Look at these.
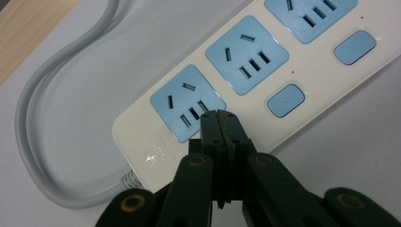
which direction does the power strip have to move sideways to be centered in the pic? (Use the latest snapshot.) left
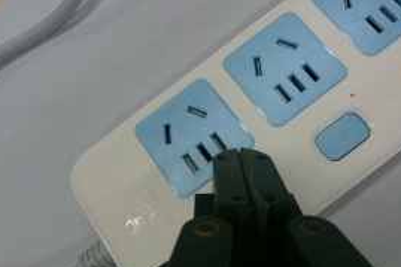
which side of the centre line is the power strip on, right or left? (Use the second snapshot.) right
